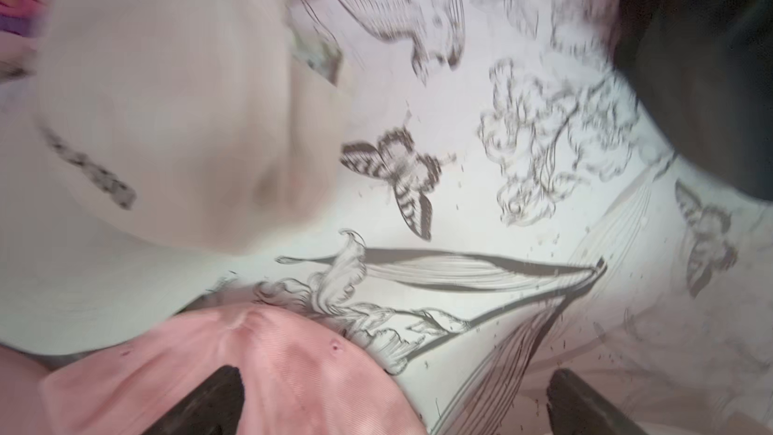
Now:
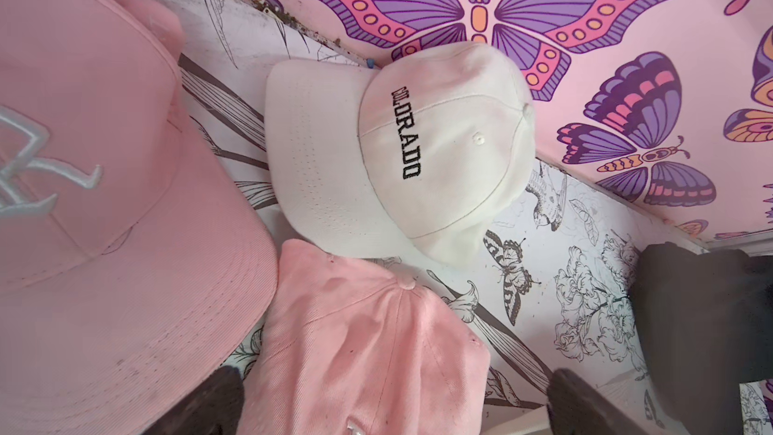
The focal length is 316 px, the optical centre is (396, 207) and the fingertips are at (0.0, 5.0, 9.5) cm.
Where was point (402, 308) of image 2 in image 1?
[236, 356]
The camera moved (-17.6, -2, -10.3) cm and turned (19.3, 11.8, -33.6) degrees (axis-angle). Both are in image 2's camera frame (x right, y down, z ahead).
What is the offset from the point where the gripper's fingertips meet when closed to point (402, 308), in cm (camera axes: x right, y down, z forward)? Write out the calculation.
In image 1: (236, 356)
Lens distortion: small
Without the rotation = (236, 356) rotated by (-19.3, -11.8, 33.6) degrees = (-24, 355)
Disparity in x = -24 - 402 = -426 px
Pixels from centre = -24 - 396 = -420 px
Depth = (focal length * move right - pixels from centre * move ahead) / disparity = (316 * (-17.6) - (-420) * (-10.3)) / (-426) = (-5561.6 - 4326) / (-426) = -9887.6 / (-426) = 23.2 cm
Right of the camera: about 0.4 cm
Down from the camera: about 7.0 cm
Offset = (right, down, depth) - fingertips = (0.4, 7.0, 23.2) - (0.0, 5.0, 9.5) = (0.4, 2.0, 13.7) cm
Is that point where the fingertips would close? no
